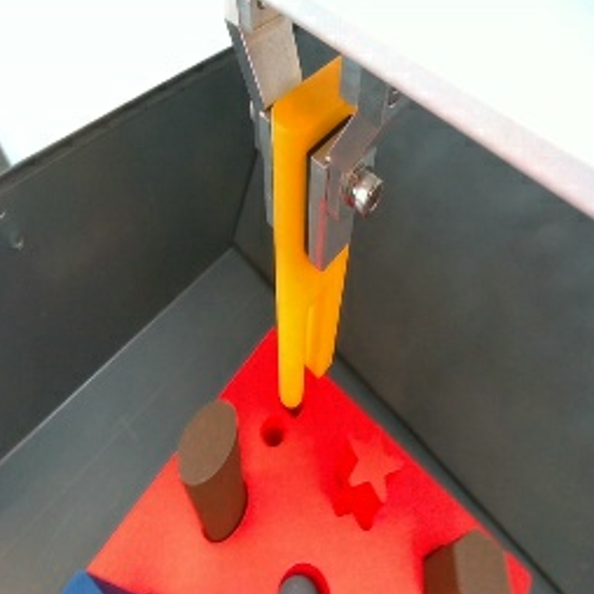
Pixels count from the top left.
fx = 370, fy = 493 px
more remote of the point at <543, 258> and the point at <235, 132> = point at <235, 132>
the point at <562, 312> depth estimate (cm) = 27.8
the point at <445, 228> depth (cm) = 31.4
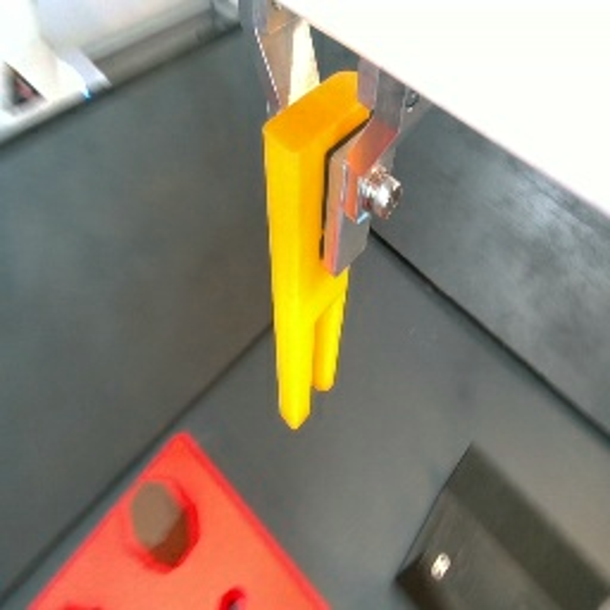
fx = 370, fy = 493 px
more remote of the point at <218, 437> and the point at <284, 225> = point at <218, 437>
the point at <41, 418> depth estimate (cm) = 28.9
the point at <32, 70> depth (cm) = 39.3
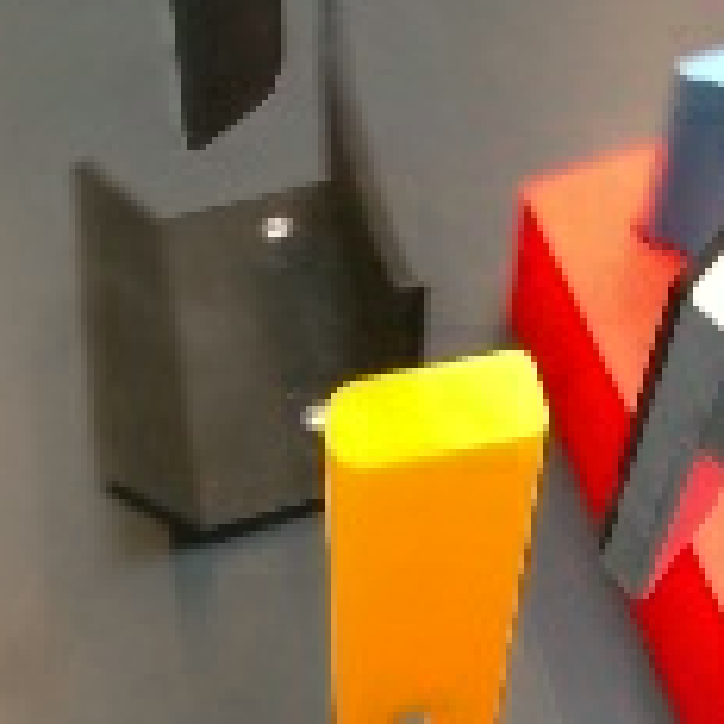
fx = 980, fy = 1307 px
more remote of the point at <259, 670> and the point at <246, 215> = point at <246, 215>
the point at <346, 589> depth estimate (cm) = 19.3
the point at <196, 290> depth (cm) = 38.9
